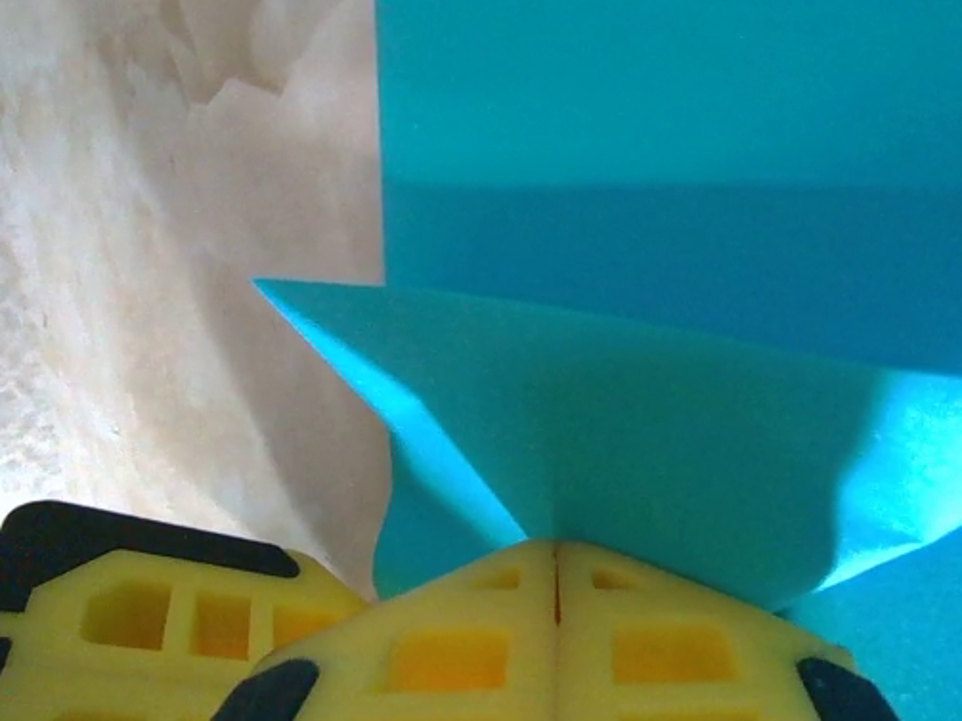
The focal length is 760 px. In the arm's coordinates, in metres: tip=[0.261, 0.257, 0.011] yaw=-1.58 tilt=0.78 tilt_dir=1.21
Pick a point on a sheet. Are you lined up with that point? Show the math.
Sheet: pixel (683, 423)
Spot straight below the gripper: (565, 574)
Gap right in the picture ≈ 0.017 m
Gap up in the picture ≈ 0.024 m
Picture right, in the arm's axes = (cos(yaw), sin(yaw)) = (cos(-1.58), sin(-1.58)) = (-0.009, -1.000)
Picture up, in the arm's axes = (-sin(yaw), cos(yaw)) = (1.000, -0.009)
Move = gap right × picture right + gap up × picture up = 0.017 × (-0.009, -1.000) + 0.024 × (1.000, -0.009) = (0.024, -0.017) m
Goal = tip + move = (0.261, 0.257) + (0.024, -0.017) = (0.285, 0.240) m
Length of the move = √(0.024² + (-0.017)²) = 0.029 m
Lined up (within 0.02 m)? 0.029 ≥ 0.02, so no
